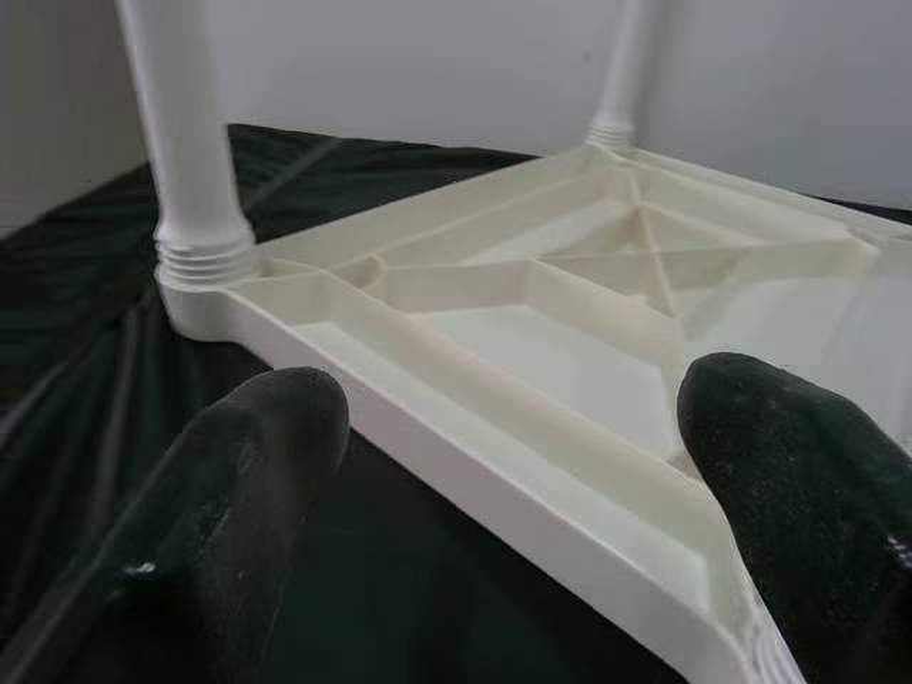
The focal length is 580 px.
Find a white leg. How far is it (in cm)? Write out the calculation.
Position in the image: (613, 127)
Opposite edges: (608, 69), (643, 77)
Size in pixels = sqrt((643 - 608)^2 + (77 - 69)^2) = 36 px
Real size: about 3.5 cm
Depth = focal length * real size / size in pixels = 580 * 3.5 / 36 = 56.4 cm
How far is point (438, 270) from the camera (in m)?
0.323
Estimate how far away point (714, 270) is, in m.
0.400
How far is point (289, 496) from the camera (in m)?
0.080
